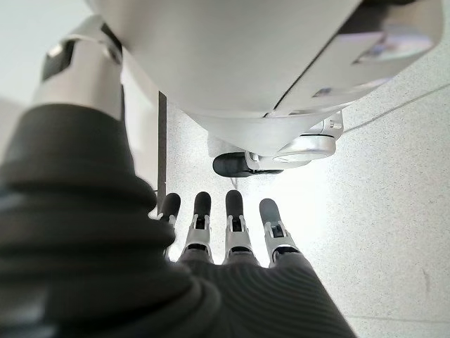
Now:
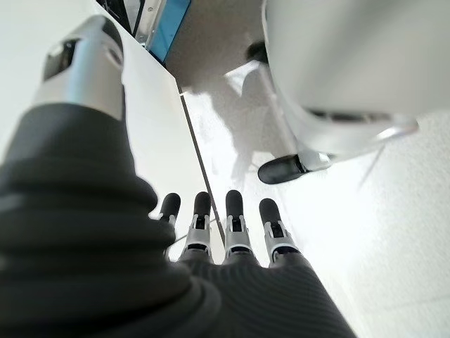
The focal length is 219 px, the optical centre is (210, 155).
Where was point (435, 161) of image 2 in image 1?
[368, 196]
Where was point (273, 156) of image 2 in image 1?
[231, 150]
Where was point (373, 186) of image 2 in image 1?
[308, 202]
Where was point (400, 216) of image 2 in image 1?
[320, 234]
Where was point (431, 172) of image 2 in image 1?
[361, 205]
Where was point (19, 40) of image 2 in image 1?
out of view
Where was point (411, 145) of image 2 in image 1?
[354, 176]
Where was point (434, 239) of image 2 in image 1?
[341, 262]
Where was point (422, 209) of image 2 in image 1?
[341, 234]
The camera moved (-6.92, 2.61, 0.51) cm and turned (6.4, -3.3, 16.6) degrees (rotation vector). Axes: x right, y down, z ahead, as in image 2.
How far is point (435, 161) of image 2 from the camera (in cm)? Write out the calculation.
Match in image 1: (368, 196)
Lens distortion: too large to triangulate
Depth ≈ 50.6 cm
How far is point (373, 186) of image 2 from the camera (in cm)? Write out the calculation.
Match in image 1: (308, 202)
Lens distortion: too large to triangulate
Depth ≈ 52.0 cm
